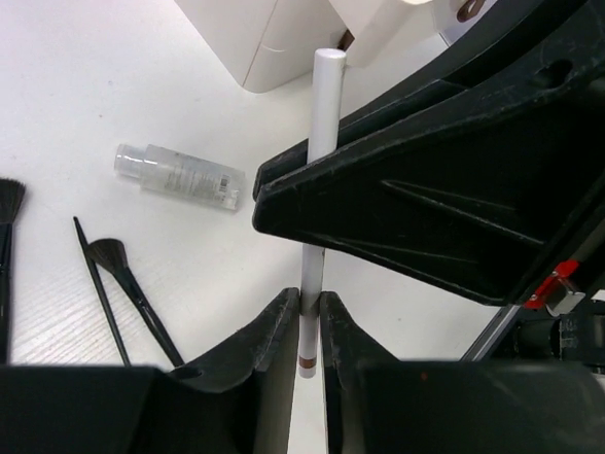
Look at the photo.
Input: Determine whether the black brush handle @ <127, 279> is positioned to the right of the gripper in the frame. Reply YES or NO.
Output: NO
Input: State the lateral offset of the thin stick @ <330, 60> with respect to the gripper tips.
Output: Right by 0.7cm
Input: Give the depth of the thin stick @ <330, 60> relative to the camera.
Output: 9.5cm
